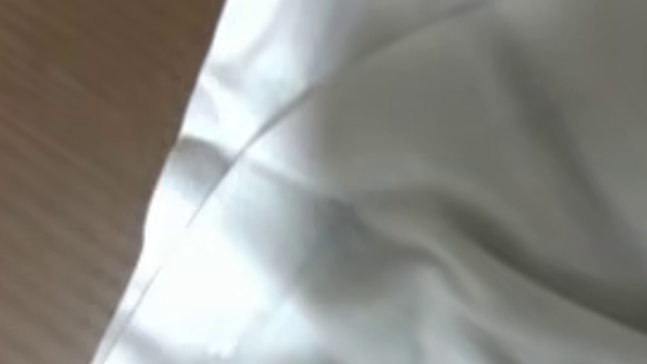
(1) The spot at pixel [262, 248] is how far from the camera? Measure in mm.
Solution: 175
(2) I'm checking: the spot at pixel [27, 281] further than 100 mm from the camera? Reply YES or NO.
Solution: YES.
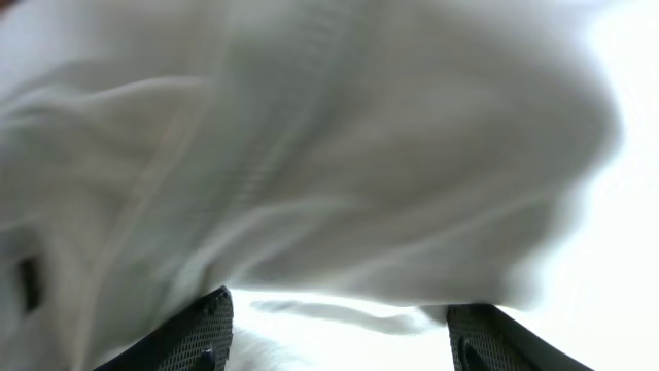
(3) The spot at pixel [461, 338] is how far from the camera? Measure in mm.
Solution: 85
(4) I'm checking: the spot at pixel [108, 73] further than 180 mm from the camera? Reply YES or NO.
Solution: NO.
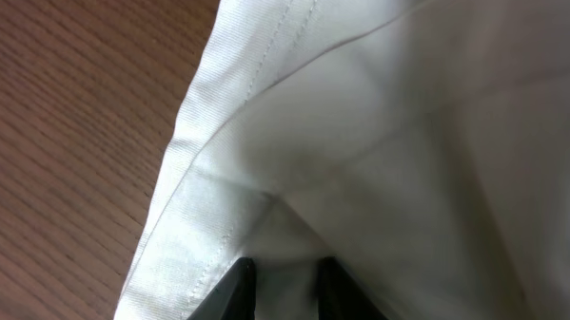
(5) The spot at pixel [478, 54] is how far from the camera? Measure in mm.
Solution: 81
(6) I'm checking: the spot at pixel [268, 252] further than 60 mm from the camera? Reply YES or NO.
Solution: YES.
